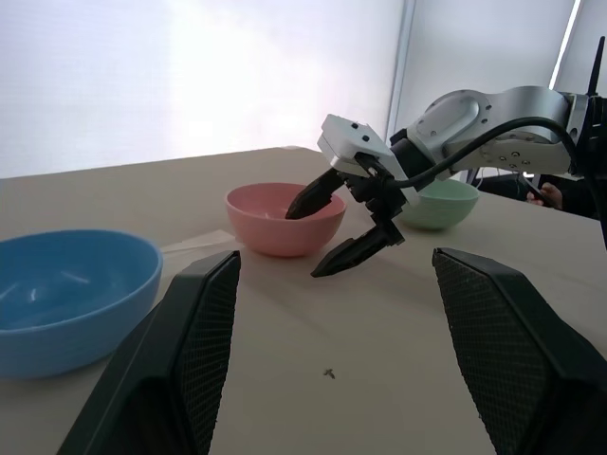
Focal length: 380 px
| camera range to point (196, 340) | 6.7 cm |
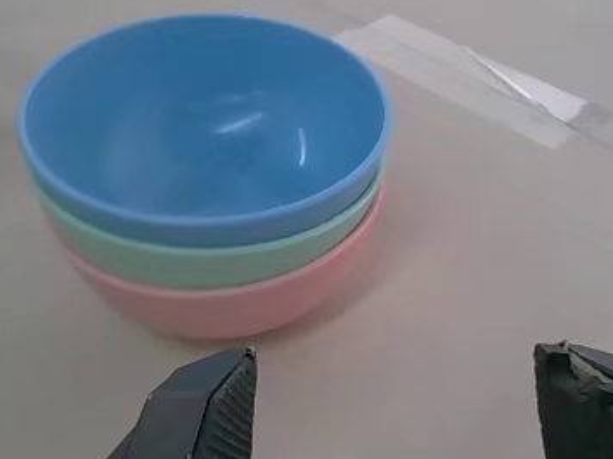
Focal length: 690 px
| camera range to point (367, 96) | 27.3 cm |
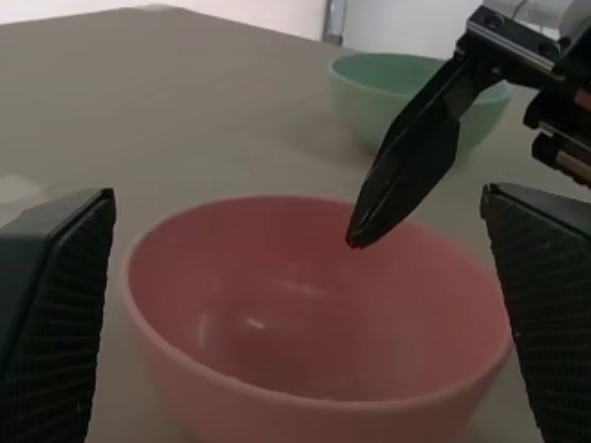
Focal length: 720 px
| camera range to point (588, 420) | 7.9 cm |
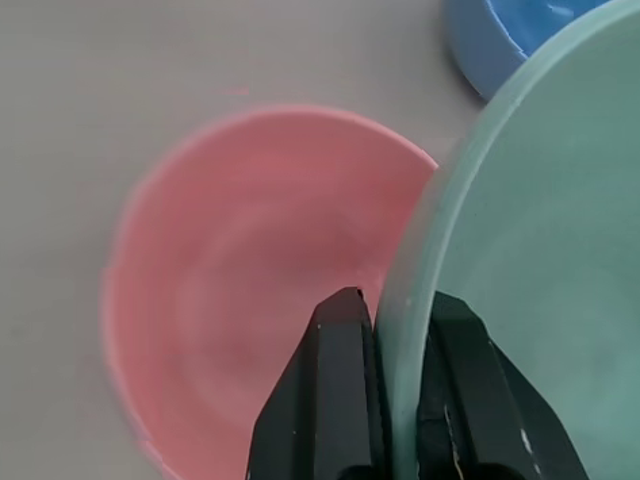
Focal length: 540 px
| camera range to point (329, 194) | 20.9 cm |
